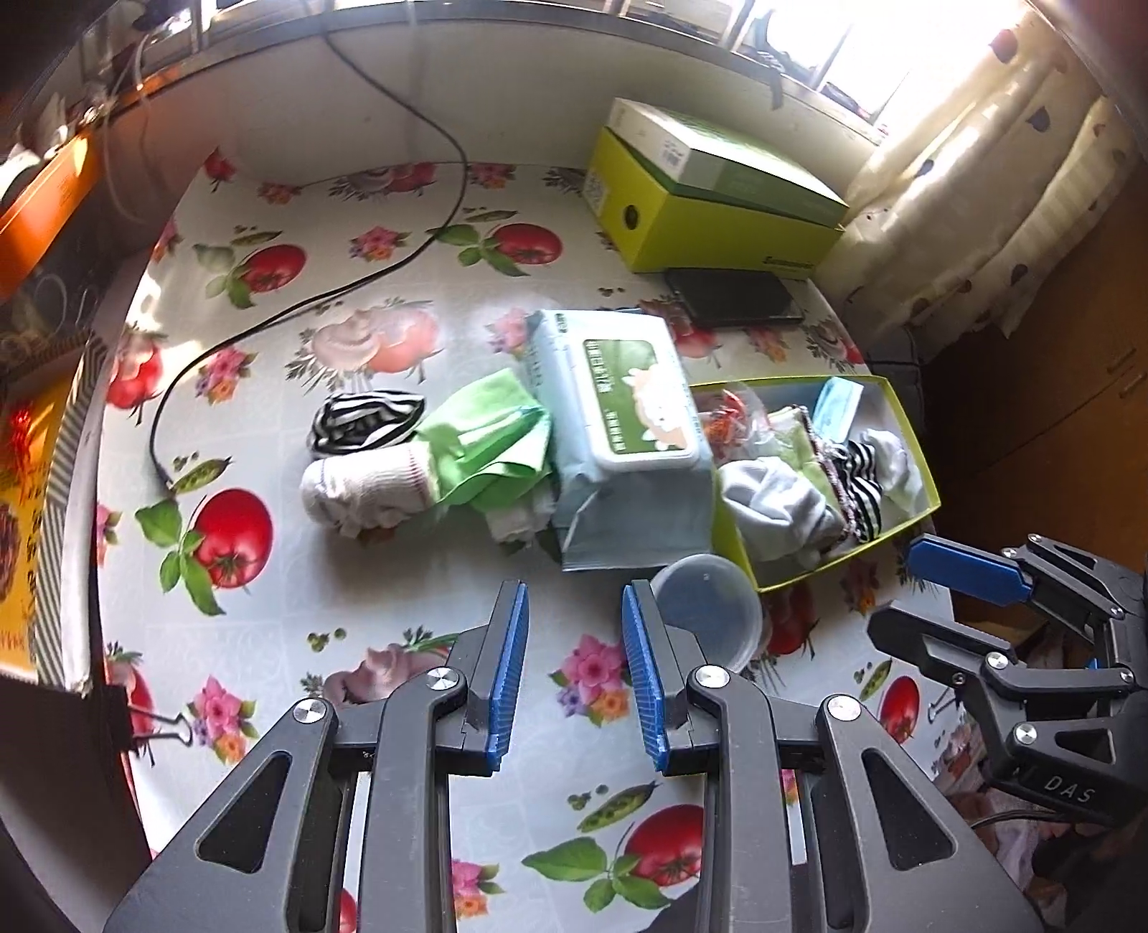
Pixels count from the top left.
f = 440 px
width of the wipes pack located at (628, 445) in scene - 3.5 inches
